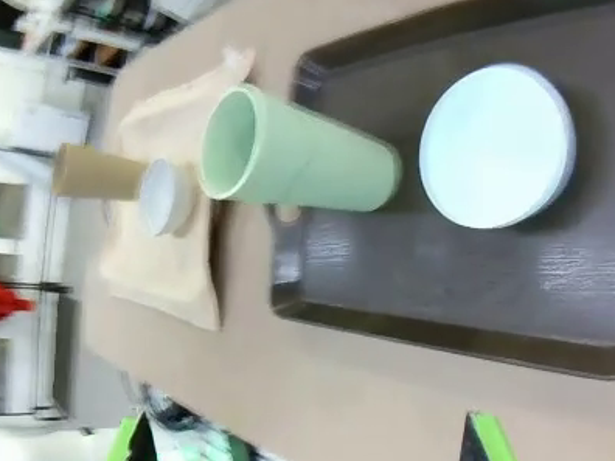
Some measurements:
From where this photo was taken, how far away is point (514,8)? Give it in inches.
About 16.3 inches.
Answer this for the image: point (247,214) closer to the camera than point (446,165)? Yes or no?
No.
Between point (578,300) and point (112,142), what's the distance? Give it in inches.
About 37.8 inches.
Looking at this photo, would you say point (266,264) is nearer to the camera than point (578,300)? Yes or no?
No.
